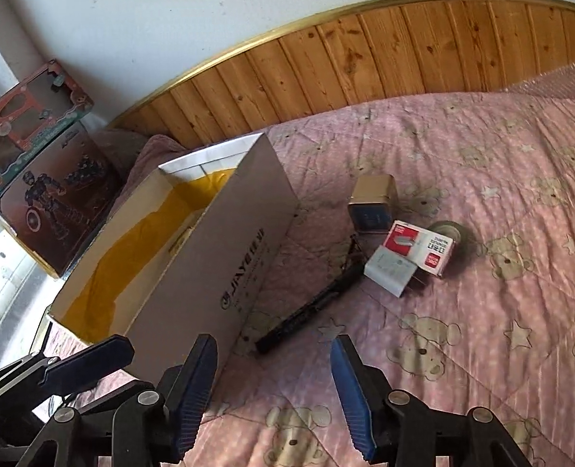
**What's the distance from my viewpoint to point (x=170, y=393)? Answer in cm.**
roughly 7.4cm

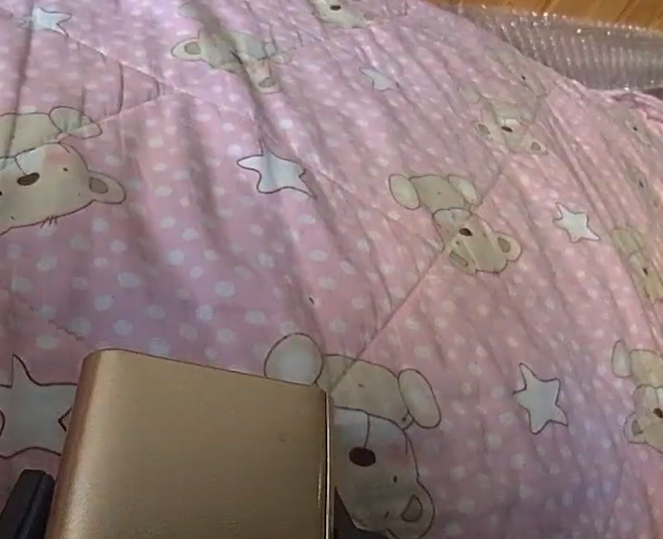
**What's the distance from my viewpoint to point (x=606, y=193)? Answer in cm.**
roughly 36.9cm

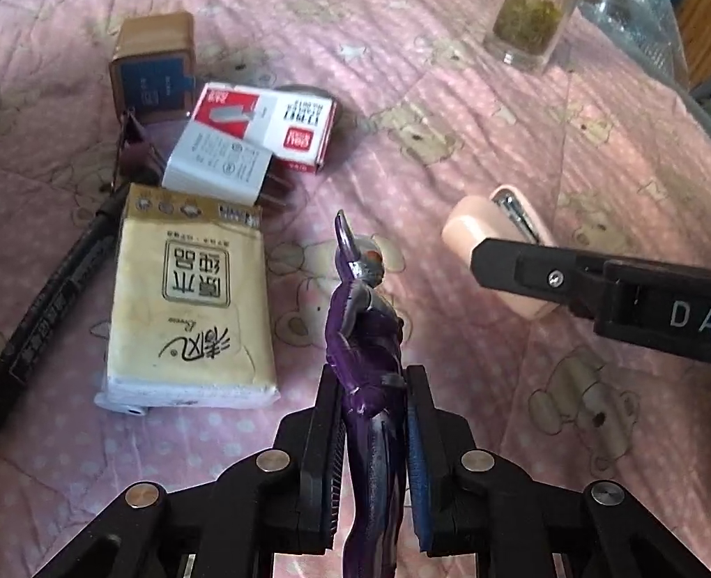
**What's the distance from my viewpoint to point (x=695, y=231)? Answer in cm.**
roughly 26.9cm

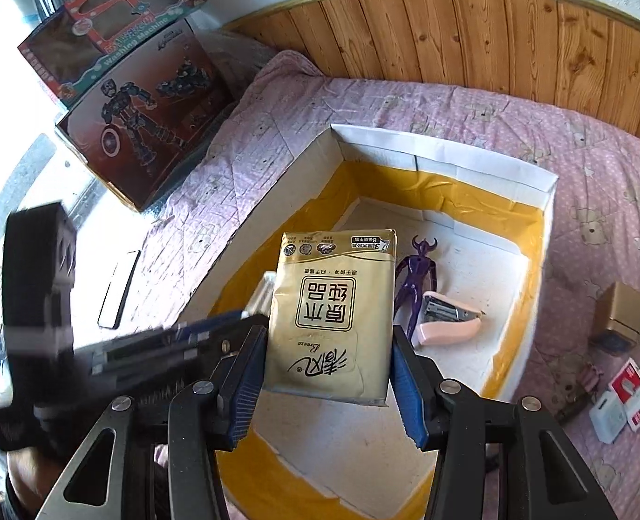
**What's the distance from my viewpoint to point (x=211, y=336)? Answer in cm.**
roughly 14.1cm

